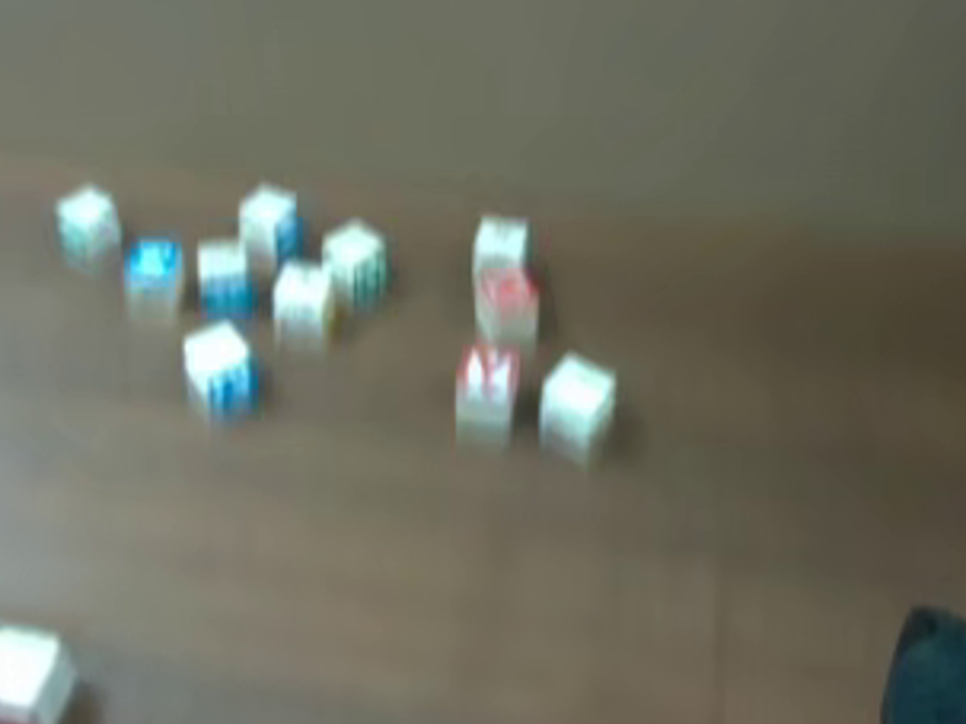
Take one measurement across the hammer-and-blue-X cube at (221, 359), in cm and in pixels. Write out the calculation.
Real size ~ 5.4 cm
Opposite edges: (221, 323), (221, 419)
Apparent size = 419 - 323 = 96 px
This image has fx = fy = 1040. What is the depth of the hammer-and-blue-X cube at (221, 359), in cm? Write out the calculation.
Distance from the camera = focal length * real size / apparent size = 1040 * 5.4 / 96 = 58.5 cm
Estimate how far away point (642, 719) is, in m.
0.44
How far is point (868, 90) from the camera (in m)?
0.63
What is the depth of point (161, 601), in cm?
49.4
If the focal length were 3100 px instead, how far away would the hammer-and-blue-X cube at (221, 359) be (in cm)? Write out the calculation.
Distance from the camera = focal length * real size / apparent size = 3100 * 5.4 / 96 = 174.4 cm
